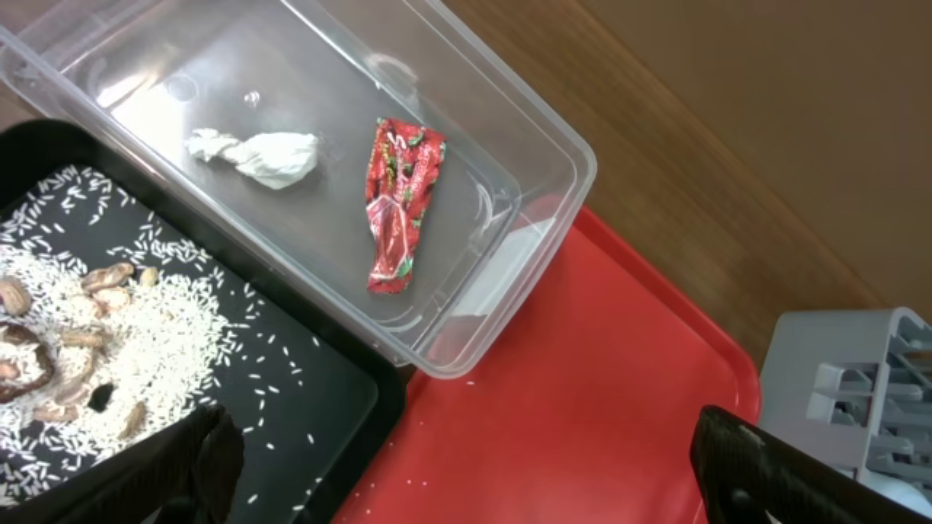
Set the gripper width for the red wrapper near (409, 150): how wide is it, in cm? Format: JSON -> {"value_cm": 4.4}
